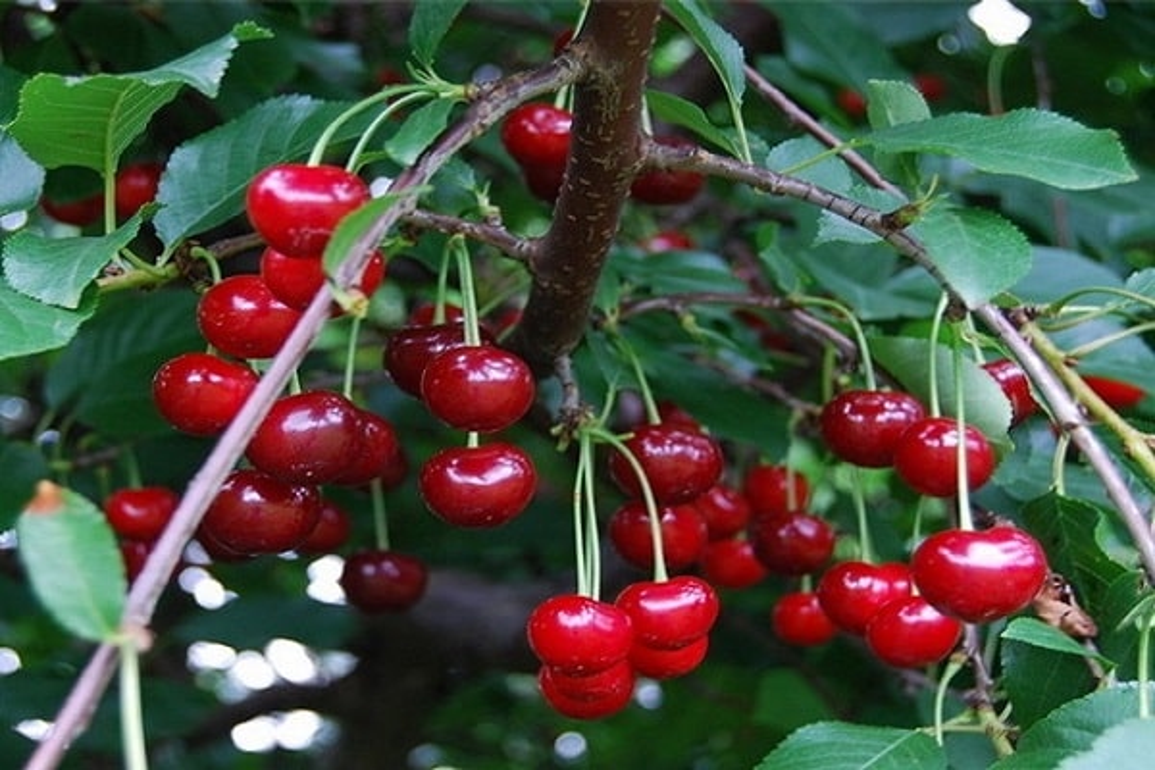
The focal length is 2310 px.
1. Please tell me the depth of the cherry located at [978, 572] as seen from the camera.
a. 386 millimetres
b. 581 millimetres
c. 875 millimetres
a
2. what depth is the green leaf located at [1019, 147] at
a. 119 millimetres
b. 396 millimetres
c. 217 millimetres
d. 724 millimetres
b
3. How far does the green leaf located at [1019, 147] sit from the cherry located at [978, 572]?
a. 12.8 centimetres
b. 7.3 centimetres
b
